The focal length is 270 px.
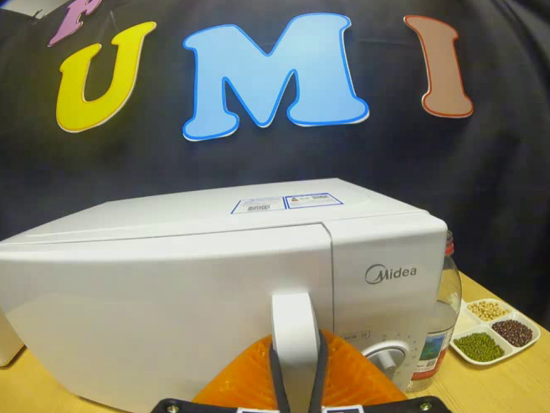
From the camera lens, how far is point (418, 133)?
0.472 m

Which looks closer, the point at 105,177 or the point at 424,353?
the point at 424,353

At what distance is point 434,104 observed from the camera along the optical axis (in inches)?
17.90

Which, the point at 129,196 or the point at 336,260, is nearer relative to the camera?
the point at 336,260

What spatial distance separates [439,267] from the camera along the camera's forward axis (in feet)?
0.475

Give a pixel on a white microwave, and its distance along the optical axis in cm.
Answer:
(191,276), 13.9 cm

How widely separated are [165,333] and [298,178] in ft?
1.308

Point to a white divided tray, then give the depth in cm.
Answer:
(495, 332), 25.5 cm

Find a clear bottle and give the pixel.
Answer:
(439, 326)

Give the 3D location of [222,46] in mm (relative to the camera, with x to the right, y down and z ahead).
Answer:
(-112, -366, 451)

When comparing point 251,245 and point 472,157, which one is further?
point 472,157

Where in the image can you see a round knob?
(386, 356)

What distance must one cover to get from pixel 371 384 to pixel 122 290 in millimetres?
145

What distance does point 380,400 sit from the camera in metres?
0.071

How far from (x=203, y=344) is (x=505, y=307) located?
1.548ft

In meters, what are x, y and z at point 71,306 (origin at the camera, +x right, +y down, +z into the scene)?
(-0.149, 0.076, 0.144)

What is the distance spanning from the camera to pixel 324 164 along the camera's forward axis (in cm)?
49.2

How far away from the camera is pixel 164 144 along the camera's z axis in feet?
1.632

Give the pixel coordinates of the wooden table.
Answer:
[534,410]

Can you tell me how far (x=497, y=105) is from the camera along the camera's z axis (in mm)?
435

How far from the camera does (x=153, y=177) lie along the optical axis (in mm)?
511

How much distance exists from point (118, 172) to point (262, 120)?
32.3 cm
